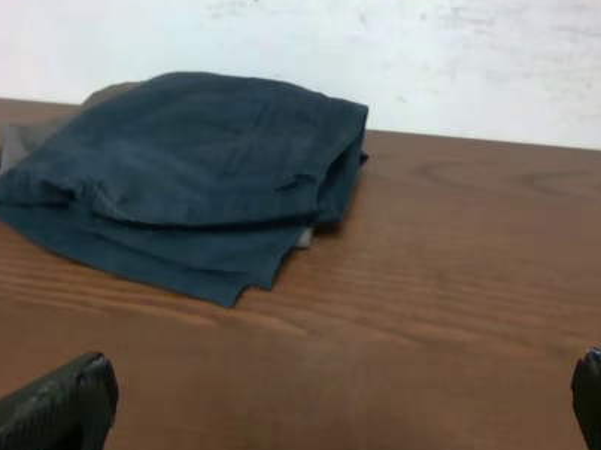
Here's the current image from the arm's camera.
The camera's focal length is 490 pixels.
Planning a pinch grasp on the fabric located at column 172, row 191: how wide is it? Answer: Somewhere near 25.3 cm.
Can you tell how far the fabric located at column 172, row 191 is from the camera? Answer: Its depth is about 38.1 cm.
